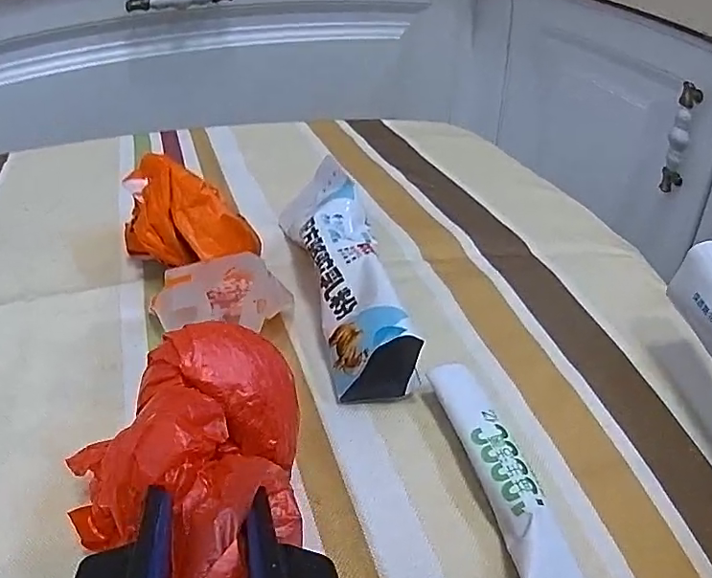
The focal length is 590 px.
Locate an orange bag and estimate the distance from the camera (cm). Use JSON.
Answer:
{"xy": [184, 212], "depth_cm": 22.5}

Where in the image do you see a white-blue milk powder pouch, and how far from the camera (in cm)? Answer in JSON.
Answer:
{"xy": [352, 289], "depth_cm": 20.8}

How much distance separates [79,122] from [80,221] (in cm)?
36.9

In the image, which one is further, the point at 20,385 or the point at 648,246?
the point at 648,246

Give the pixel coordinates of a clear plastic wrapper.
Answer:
(222, 299)

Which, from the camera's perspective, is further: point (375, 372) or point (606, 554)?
point (375, 372)

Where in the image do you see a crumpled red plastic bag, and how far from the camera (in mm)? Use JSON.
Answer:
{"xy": [218, 433], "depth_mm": 125}

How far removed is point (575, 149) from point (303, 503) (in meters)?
0.65

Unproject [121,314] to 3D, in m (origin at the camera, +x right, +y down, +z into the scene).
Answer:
(-0.094, 0.009, 0.226)

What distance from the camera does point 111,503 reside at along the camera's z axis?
116 mm

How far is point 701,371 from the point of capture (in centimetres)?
23.3

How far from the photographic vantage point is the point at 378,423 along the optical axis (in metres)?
0.19

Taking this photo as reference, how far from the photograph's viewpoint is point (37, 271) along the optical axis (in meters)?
0.25

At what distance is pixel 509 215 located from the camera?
1.087 ft

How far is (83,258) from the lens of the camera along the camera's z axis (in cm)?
26.0

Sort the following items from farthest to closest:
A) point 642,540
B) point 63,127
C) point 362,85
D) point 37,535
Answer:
point 362,85
point 63,127
point 642,540
point 37,535

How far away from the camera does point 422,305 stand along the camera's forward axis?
0.25m

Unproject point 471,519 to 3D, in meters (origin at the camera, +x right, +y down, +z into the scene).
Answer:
(0.036, 0.065, 0.163)

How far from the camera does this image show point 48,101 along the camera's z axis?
0.56m

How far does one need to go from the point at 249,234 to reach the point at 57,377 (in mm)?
93

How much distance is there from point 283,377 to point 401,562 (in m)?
0.06
